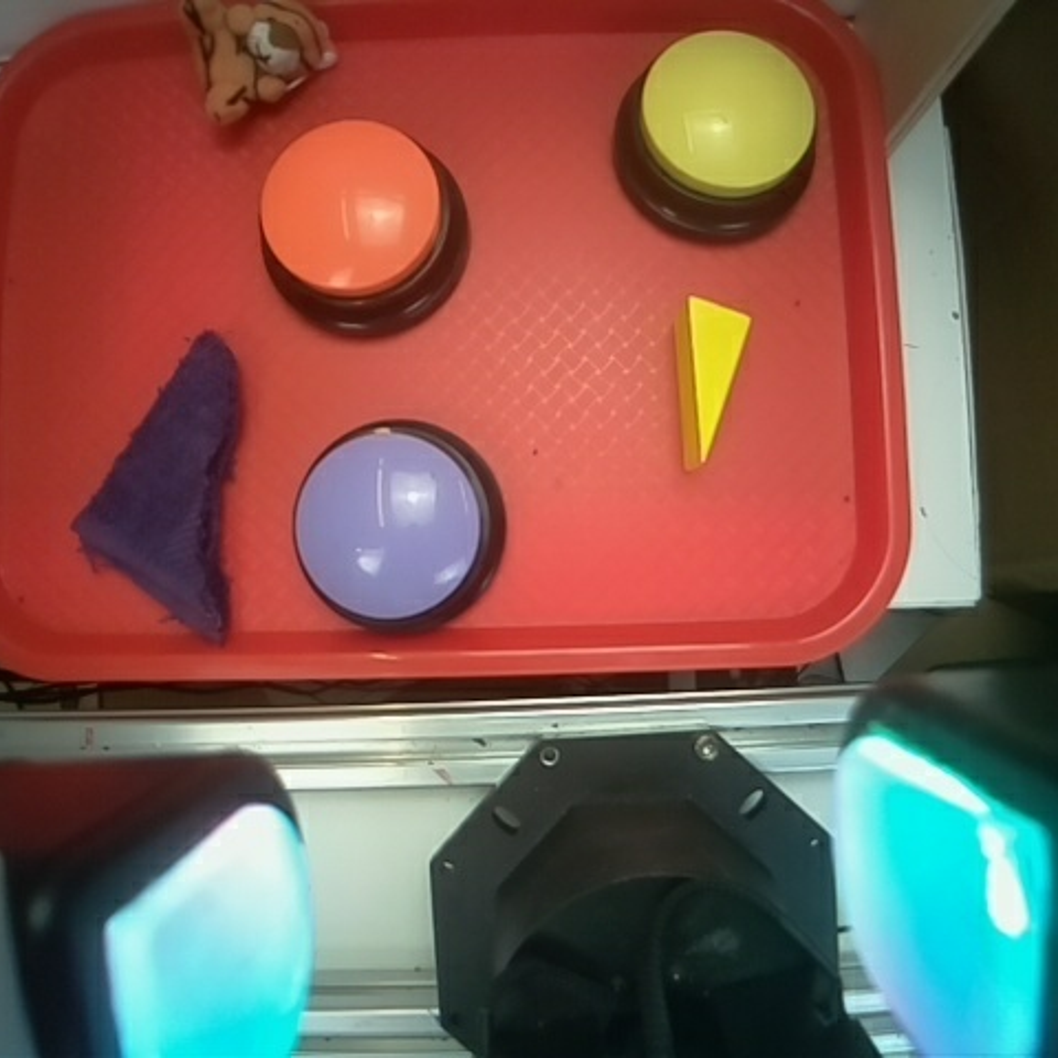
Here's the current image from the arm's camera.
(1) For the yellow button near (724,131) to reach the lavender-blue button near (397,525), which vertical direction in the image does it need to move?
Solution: down
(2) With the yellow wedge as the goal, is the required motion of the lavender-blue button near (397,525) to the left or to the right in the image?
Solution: right
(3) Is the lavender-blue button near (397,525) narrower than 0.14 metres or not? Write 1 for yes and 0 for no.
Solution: 1
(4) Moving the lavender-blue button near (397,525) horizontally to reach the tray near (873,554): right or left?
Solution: right
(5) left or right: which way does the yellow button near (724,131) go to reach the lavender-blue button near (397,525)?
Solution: left
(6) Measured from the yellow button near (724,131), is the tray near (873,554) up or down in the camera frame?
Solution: down
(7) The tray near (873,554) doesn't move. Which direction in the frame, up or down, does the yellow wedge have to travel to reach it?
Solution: down
